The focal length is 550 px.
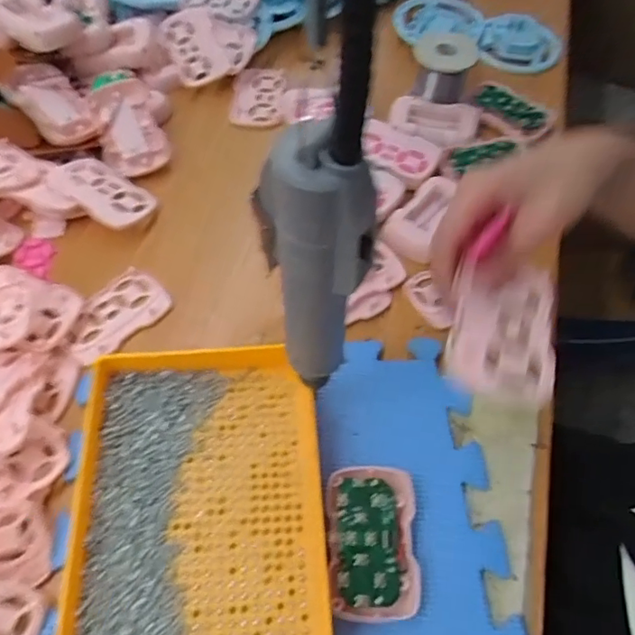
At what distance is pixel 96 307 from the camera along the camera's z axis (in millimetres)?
445

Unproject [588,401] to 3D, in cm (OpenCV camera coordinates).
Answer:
(62.0, 19.3, 125.3)

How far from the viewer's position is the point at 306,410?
1.277 feet

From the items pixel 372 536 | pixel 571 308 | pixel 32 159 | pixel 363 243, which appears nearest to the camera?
pixel 363 243

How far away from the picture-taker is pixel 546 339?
0.30m

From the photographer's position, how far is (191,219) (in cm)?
53.3

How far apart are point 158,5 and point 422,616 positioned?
63.8cm

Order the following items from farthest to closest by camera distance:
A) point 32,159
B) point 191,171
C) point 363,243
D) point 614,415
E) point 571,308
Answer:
1. point 614,415
2. point 571,308
3. point 191,171
4. point 32,159
5. point 363,243

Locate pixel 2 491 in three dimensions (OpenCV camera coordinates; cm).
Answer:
(-20.1, 11.1, 34.9)

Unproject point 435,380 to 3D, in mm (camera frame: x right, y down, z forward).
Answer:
(89, 48, 416)

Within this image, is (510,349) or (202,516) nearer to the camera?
(510,349)

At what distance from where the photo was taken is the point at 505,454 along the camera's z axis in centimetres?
39.2

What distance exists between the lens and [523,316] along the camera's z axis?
30.2 centimetres

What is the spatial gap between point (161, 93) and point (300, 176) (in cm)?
45.4

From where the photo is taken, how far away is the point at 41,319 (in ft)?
1.38

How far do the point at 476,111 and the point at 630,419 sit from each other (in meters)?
0.98

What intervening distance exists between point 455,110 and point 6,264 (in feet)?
1.47

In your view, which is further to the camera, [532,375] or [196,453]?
[196,453]

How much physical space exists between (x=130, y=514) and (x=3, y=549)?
7.8 cm

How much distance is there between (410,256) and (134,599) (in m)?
0.33

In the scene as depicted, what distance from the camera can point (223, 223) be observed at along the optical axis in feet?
1.78

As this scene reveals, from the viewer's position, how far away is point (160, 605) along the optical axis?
0.32 m

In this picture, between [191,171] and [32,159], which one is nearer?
[32,159]
